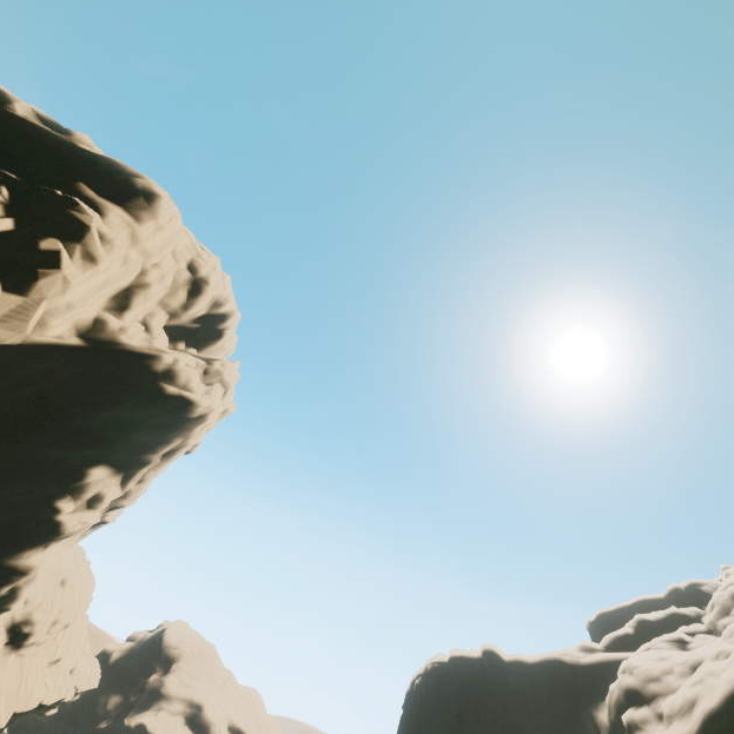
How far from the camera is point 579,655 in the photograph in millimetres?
35331

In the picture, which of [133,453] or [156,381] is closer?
[156,381]

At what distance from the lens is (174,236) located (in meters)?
27.4

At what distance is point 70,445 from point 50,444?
1.15 metres

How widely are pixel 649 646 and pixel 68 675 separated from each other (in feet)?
182

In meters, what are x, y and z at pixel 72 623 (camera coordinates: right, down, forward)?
(-27.80, 24.22, 35.61)

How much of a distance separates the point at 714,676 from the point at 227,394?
40472mm

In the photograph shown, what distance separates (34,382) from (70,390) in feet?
6.14

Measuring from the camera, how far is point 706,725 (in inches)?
829

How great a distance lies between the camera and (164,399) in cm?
2809

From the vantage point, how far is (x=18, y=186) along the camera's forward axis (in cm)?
1810

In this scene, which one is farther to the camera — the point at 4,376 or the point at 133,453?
the point at 133,453

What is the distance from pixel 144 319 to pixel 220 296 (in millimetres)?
7237

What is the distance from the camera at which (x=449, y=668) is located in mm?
43077

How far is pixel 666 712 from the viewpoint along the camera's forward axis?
24144 millimetres

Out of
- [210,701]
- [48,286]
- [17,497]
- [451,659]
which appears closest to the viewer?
[48,286]

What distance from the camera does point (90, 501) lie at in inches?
1182

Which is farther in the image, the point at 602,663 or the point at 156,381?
the point at 602,663

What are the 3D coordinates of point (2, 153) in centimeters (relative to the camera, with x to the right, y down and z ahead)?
(-1822, -1069, 1874)

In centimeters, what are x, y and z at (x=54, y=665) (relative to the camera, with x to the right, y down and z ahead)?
(-2809, 2680, 3396)

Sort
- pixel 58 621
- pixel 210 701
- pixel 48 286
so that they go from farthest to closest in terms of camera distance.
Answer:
pixel 210 701 > pixel 58 621 > pixel 48 286

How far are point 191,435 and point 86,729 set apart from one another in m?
72.7

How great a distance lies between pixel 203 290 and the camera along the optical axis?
31202 mm
